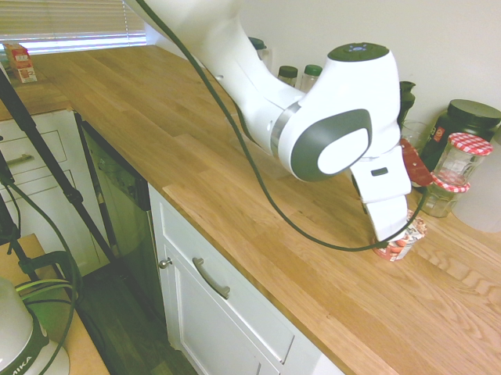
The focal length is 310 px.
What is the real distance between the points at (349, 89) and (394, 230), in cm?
20.4
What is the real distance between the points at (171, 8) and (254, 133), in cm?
22.7
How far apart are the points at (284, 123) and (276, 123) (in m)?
0.014
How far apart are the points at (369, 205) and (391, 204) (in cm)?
2.7
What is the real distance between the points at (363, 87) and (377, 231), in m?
0.198
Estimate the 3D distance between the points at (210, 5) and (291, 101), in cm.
17.5
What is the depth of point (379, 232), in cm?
42.4
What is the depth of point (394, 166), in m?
0.404
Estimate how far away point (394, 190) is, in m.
0.390
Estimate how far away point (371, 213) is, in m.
0.412
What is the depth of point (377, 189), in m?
0.396
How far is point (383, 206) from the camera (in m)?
0.407
